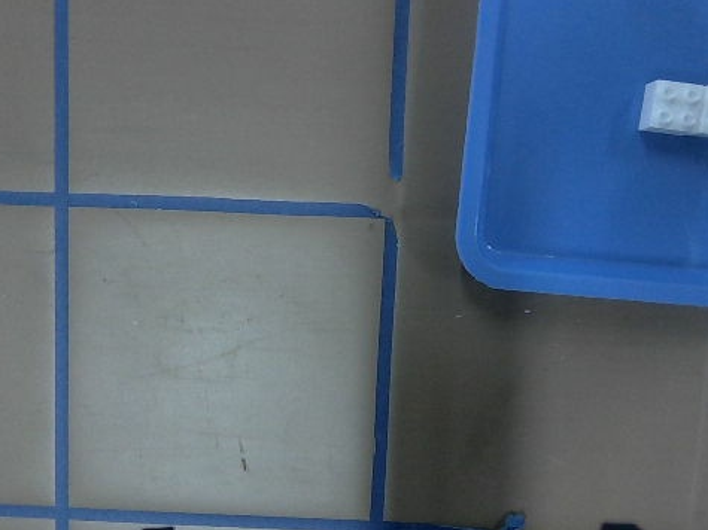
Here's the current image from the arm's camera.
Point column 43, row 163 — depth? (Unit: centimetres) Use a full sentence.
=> From where the picture was taken, point column 43, row 163 is about 48.7 centimetres away.
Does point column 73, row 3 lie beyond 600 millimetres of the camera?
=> No.
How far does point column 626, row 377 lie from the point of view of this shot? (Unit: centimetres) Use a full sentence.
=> In this image, the depth of point column 626, row 377 is roughly 50.5 centimetres.
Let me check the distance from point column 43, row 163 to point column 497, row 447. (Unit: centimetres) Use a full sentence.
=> Measured point to point, point column 43, row 163 and point column 497, row 447 are 38.2 centimetres apart.
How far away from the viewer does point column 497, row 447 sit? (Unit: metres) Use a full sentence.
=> The camera sees point column 497, row 447 at a depth of 0.508 metres.
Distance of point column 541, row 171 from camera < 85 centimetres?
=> Yes.
